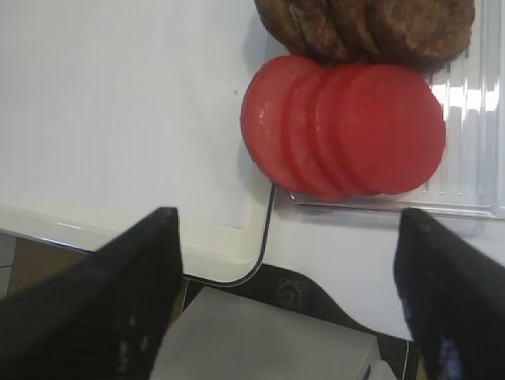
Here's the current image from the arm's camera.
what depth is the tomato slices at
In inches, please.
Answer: 9.8 in.
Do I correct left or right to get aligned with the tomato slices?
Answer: Right.
